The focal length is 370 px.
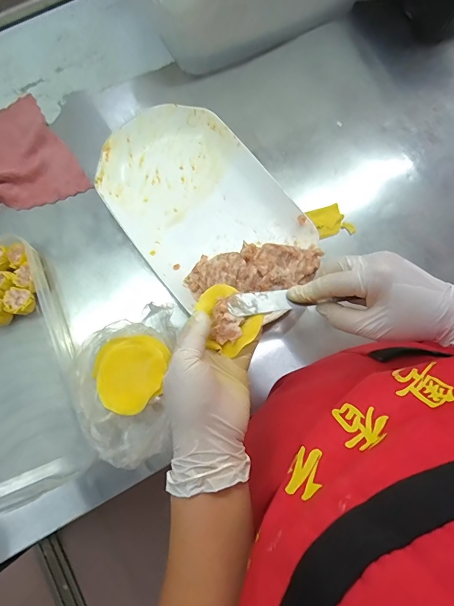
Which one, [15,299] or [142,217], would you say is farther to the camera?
[142,217]

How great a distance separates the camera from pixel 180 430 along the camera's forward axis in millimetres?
280

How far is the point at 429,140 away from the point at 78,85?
0.55 meters

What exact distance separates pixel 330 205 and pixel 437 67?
0.32m

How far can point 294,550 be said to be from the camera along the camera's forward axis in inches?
7.78

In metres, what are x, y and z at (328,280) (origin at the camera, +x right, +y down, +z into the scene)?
(0.089, -0.020, 0.322)

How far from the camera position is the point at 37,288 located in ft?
1.52

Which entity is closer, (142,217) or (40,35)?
(142,217)

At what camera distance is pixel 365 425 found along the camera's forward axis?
10.78 inches

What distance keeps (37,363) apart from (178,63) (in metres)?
0.51

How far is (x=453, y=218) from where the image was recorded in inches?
20.91

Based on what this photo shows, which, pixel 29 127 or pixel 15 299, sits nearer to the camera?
pixel 15 299

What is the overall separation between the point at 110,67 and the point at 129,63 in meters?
0.03

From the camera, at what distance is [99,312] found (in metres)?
0.49

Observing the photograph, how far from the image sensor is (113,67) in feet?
1.93

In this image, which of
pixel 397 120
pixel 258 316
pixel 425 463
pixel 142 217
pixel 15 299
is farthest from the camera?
pixel 397 120

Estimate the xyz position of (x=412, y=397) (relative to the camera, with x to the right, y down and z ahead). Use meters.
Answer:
(0.138, 0.070, 0.273)

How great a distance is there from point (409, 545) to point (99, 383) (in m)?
0.34

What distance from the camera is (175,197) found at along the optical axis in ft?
1.71

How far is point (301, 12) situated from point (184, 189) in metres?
0.36

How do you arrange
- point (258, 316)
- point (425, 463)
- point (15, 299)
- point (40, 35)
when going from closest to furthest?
1. point (425, 463)
2. point (258, 316)
3. point (15, 299)
4. point (40, 35)

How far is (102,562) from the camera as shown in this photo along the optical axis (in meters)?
1.17

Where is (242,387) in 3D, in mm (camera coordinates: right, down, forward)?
(14, 75, 328)
